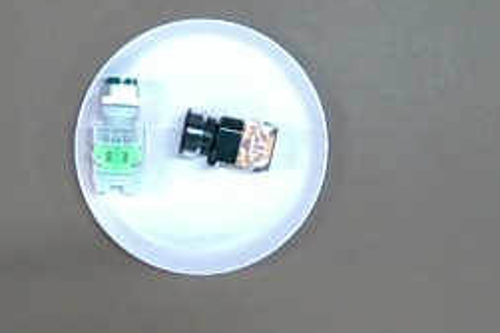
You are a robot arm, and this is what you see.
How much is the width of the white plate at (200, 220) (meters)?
It measures about 0.187 meters.
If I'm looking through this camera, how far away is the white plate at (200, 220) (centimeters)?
It's about 58.8 centimeters away.
